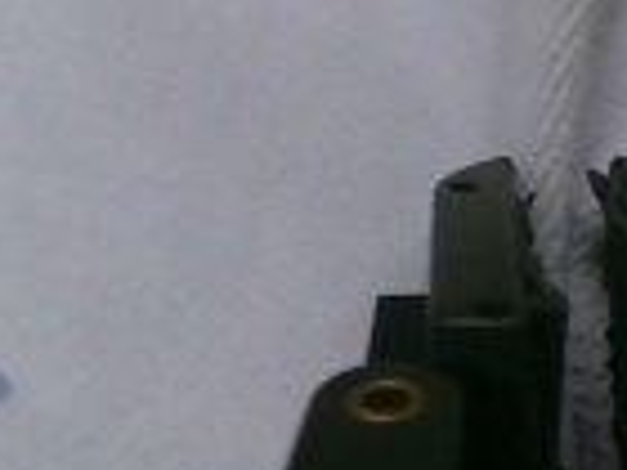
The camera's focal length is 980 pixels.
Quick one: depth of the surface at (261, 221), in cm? 11.1 cm
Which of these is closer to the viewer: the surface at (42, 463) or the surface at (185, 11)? The surface at (42, 463)
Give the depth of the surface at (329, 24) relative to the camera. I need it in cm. 12.2 cm
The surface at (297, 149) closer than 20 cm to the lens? Yes
